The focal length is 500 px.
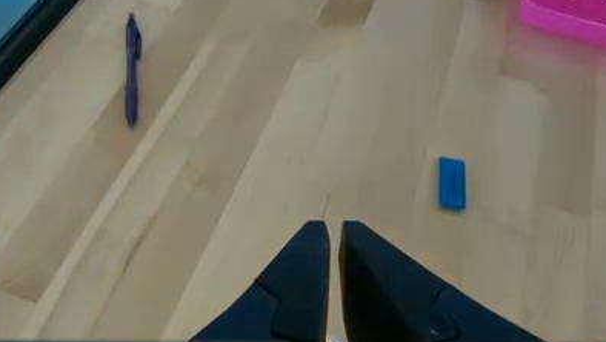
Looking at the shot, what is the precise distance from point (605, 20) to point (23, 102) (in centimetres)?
59.5

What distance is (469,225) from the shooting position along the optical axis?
405mm

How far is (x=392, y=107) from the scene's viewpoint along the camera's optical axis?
462 millimetres

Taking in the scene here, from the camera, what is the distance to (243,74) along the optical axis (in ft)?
1.540

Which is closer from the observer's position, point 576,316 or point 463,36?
point 576,316

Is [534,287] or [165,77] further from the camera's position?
[165,77]

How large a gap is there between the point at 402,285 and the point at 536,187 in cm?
39.6

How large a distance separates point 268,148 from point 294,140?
0.024 m

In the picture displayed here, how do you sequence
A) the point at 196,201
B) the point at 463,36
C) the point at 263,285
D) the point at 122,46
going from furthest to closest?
the point at 463,36, the point at 122,46, the point at 196,201, the point at 263,285

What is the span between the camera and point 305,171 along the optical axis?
42.0 centimetres

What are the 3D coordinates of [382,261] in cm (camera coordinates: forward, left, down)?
(8.6, -1.3, 1.5)

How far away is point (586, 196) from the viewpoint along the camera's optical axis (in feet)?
1.398

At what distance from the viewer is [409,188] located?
419 mm

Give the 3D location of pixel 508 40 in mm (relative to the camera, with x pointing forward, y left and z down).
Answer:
(517, -211, -134)

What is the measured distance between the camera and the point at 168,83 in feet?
1.502

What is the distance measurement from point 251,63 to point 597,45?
14.13 inches

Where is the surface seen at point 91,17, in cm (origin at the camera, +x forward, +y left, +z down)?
(49.5, 21.5, -15.5)

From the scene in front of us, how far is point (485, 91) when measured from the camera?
1.571 feet

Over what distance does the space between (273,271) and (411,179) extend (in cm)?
35.7

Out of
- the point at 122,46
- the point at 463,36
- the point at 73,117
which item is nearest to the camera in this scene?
the point at 73,117

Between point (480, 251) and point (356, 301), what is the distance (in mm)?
335

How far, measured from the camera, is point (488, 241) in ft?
1.308

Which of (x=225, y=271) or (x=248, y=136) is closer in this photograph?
(x=225, y=271)
